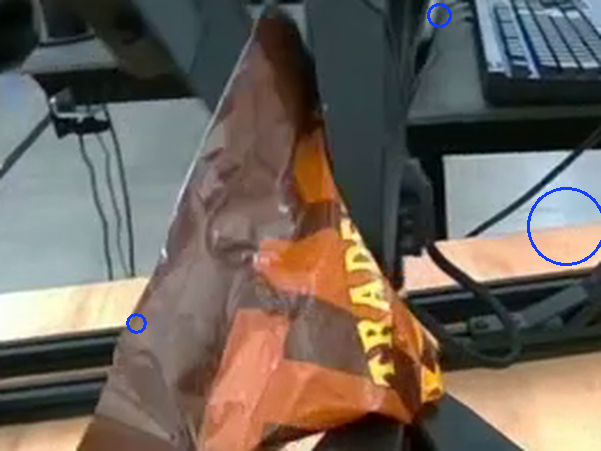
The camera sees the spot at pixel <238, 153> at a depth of 10.7 centimetres.
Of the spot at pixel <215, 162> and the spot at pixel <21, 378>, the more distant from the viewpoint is the spot at pixel <21, 378>.
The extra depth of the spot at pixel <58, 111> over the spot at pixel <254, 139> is 80.0 centimetres.
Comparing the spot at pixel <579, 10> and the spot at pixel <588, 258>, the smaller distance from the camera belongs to the spot at pixel <588, 258>.
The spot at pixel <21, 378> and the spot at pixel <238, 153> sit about 45.1 centimetres from each other.
